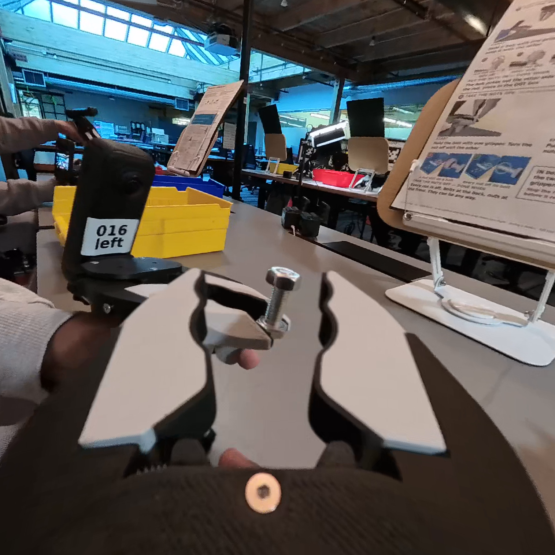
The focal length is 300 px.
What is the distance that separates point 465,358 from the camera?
0.369 meters

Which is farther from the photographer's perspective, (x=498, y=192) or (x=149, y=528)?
(x=498, y=192)

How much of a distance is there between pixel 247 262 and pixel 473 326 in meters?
0.391

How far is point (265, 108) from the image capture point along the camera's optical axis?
9.147 feet

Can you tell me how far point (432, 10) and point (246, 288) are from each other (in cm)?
667.2

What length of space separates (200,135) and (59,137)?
1.820 ft

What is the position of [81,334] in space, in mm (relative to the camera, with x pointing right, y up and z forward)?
(-149, -44, 215)

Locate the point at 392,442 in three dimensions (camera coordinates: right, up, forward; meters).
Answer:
(0.024, -0.035, 0.062)

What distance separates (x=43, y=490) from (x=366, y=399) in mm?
68

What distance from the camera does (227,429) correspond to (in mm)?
232

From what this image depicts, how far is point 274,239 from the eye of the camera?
777mm

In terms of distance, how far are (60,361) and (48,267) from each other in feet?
1.115

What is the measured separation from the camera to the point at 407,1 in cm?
444.9

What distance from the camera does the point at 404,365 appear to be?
0.269ft

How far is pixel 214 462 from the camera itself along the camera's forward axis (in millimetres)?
205

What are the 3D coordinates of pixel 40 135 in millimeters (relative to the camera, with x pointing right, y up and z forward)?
(-770, 457, 940)

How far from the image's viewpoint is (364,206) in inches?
84.28

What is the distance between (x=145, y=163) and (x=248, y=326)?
143 millimetres

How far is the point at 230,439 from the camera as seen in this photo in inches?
8.84
